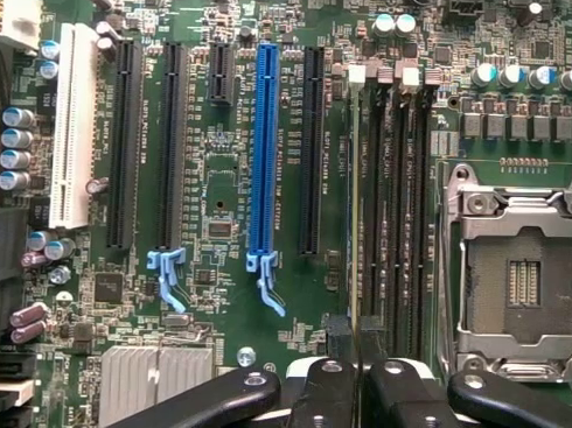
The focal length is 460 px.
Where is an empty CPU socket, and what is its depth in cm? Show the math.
Location: (525, 271)
Endpoints: (526, 190), (535, 378)
Size in the image = sqrt((535 - 526)^2 + (378 - 190)^2) = 188 px
Actual size: about 8.2 cm
Depth = focal length * actual size / size in the image = 460 * 8.2 / 188 = 20.1 cm
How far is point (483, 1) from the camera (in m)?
0.211
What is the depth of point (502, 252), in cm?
20.2
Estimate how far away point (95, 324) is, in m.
0.200
